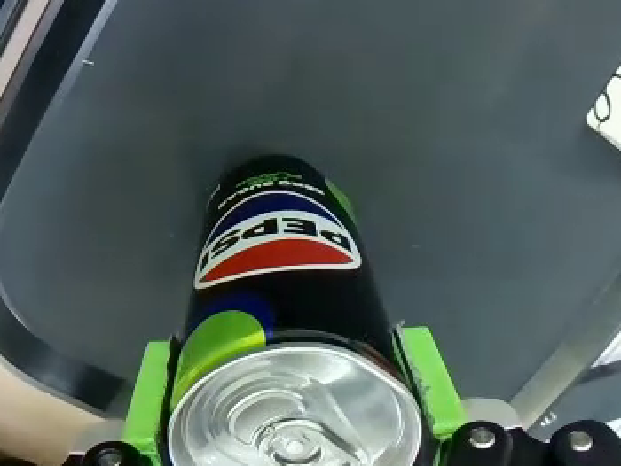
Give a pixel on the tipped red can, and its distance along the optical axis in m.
I can't find the tipped red can in this picture.
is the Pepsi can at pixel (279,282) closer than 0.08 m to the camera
No
